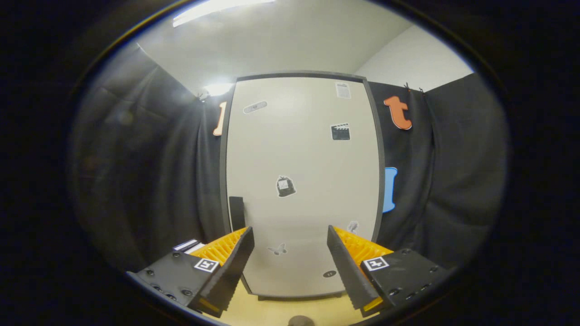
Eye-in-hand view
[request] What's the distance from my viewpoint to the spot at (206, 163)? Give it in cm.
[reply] 88.1
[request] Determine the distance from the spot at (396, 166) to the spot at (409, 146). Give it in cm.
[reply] 18.0
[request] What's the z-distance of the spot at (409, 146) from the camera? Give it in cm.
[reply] 69.9
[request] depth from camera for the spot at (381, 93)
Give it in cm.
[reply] 74.1
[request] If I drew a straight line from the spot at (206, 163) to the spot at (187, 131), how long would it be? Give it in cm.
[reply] 29.8
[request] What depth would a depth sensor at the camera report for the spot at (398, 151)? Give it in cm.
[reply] 72.9
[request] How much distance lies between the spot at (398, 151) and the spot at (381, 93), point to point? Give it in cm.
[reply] 46.0
